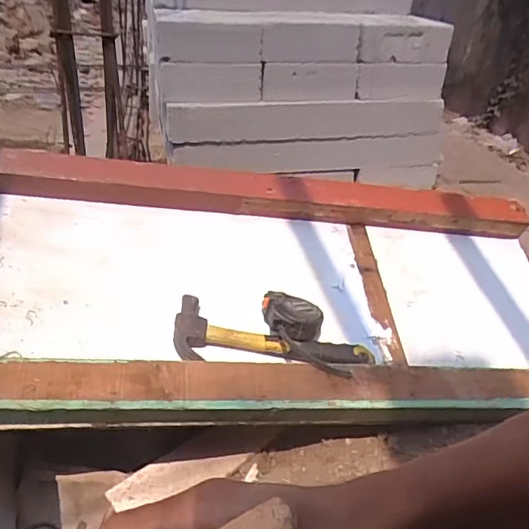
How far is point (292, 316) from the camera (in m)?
0.644
